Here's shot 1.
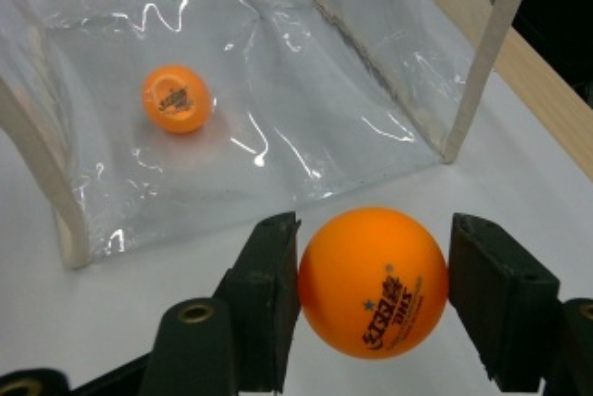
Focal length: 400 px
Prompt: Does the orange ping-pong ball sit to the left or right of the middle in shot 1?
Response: left

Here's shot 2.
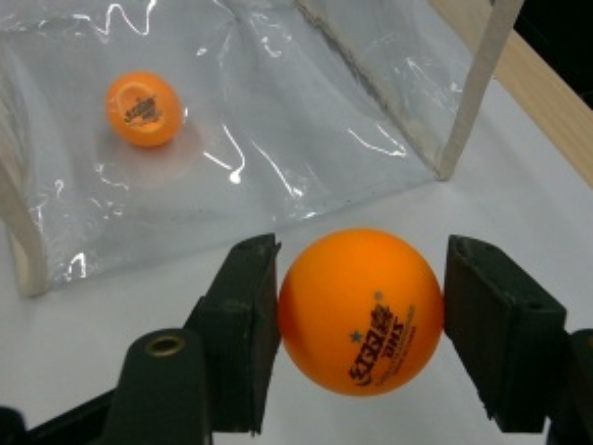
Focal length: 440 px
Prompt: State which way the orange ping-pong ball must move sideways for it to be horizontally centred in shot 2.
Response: right

